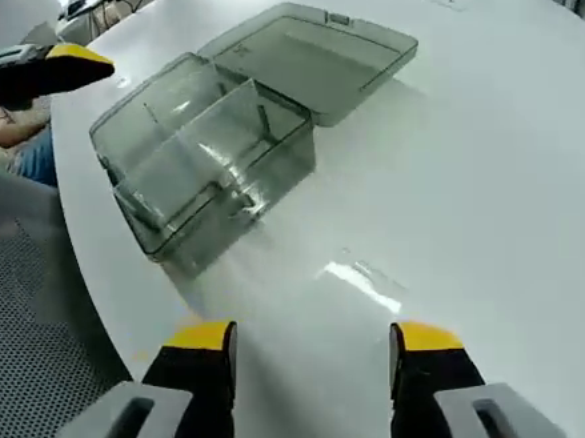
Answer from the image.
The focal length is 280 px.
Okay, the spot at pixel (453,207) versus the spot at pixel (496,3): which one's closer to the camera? Going with the spot at pixel (453,207).
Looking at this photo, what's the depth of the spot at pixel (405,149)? That's 7.2 in.
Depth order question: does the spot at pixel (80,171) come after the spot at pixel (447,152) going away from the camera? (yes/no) yes
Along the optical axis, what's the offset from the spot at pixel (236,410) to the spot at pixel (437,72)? My estimate is 3.7 in.
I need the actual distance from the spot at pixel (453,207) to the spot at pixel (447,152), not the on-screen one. That's roughly 1.8 in.
